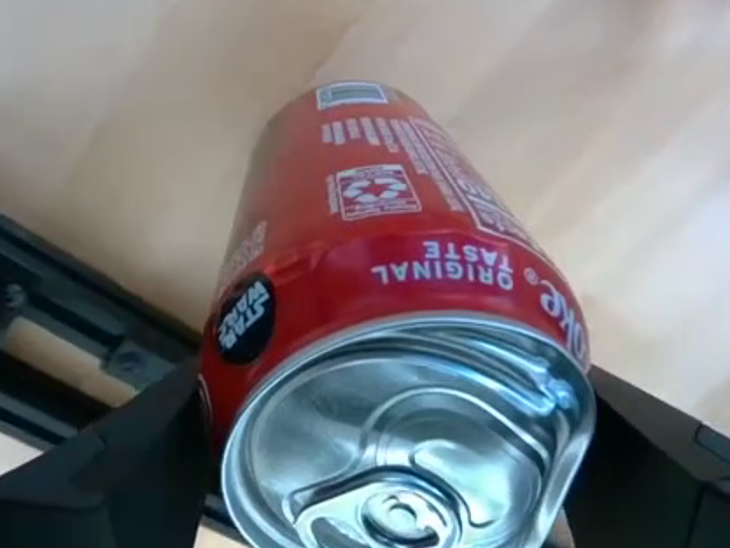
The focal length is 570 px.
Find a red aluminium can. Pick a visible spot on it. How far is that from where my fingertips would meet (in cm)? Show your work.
Where the fingertips would meet: pixel (360, 379), depth ≈ 11.0 cm
Red aluminium can: pixel (400, 400), depth ≈ 7.4 cm
Forward = object depth − fingertip depth = 7.4 − 11.0 = -3.6 cm
Right of the fingertips ≈ 0.2 cm
Down from the fingertips ≈ -0.4 cm
Straight-line distance = √(forward² + right² + down²) = √((-3.6)² + 0.2² + (-0.4)²) = 3.6 cm
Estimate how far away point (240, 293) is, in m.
0.082
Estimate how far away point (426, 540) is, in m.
0.081
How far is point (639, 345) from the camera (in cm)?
24.9
